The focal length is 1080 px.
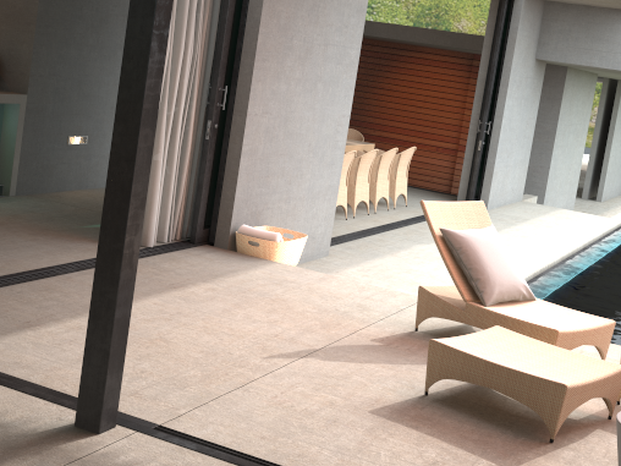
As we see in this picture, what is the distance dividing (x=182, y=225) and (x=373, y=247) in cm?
338

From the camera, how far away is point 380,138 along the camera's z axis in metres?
21.5

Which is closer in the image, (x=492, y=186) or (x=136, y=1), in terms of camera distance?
(x=136, y=1)

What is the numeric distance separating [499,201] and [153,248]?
31.5ft

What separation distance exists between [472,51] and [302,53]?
10.5 m

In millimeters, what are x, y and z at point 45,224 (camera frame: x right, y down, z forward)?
(-2075, -68, 8412)

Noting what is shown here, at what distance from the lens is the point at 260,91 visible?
28.2 ft

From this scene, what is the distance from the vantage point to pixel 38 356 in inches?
208

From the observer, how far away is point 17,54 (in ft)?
30.5

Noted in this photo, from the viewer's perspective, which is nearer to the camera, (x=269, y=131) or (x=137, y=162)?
(x=137, y=162)

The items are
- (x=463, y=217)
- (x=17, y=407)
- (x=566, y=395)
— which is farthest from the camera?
(x=463, y=217)

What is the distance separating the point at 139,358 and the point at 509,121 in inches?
463

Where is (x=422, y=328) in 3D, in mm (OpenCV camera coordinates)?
(722, 613, 7078)

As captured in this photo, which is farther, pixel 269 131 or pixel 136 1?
pixel 269 131

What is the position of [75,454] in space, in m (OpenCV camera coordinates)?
(-0.90, 0.84, 4.15)

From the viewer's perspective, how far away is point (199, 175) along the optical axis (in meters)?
8.48

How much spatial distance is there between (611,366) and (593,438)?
0.45 meters

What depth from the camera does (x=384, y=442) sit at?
4.88 meters

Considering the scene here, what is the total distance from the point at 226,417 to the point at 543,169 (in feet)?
52.2

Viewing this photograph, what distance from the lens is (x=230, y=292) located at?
7211 millimetres

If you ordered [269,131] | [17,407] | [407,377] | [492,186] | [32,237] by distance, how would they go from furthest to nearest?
[492,186]
[269,131]
[32,237]
[407,377]
[17,407]

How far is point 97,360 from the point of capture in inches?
171

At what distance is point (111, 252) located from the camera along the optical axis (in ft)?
14.0
